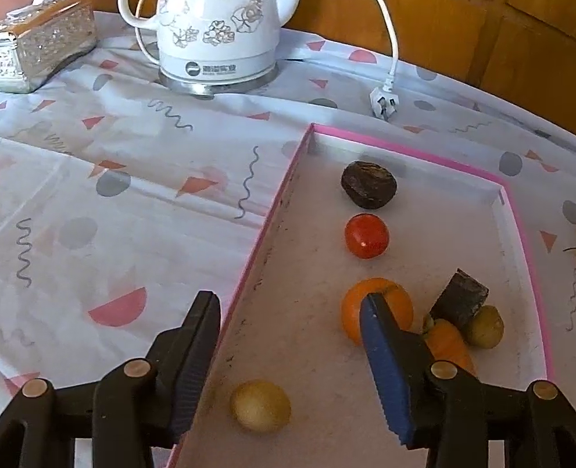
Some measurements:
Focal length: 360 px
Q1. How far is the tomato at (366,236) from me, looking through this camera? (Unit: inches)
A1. Roughly 8.7in

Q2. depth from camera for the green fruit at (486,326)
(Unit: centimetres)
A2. Roughly 18.4cm

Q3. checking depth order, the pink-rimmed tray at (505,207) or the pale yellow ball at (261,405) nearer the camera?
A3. The pale yellow ball

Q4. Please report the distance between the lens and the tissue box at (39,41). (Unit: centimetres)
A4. Roughly 34.0cm

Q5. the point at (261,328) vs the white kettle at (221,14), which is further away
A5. The white kettle at (221,14)

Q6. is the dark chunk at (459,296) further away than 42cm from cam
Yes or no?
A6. No

